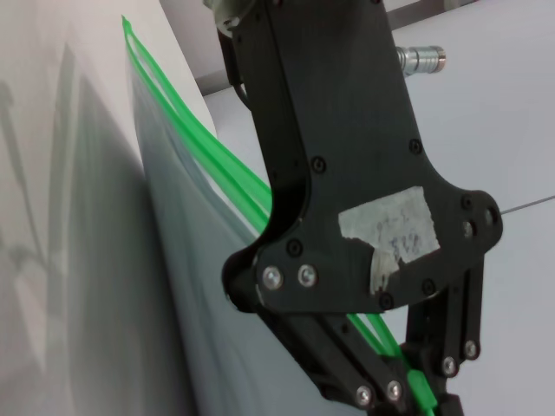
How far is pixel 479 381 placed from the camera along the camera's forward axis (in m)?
0.468

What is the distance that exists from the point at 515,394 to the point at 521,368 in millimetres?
25

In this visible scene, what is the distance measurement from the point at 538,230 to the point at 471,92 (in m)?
0.232

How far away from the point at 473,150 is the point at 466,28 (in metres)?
0.249

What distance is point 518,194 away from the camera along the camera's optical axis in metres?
0.586

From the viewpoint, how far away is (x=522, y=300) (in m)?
0.507

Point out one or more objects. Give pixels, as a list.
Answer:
- zipper [212,156]

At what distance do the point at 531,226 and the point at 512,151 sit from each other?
113mm

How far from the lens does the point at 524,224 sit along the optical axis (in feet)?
1.833

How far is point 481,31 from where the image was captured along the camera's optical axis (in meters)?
0.774

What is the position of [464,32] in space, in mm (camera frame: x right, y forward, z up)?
(266, 780, 260)

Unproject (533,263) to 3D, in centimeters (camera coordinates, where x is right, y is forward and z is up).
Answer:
(24.9, 52.8, -5.5)

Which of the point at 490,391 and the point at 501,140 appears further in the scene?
the point at 501,140

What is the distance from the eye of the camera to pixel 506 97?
0.680 meters

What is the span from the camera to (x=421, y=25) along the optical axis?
32.00 inches

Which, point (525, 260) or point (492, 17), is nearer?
point (525, 260)

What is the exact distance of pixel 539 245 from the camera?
53.9 cm
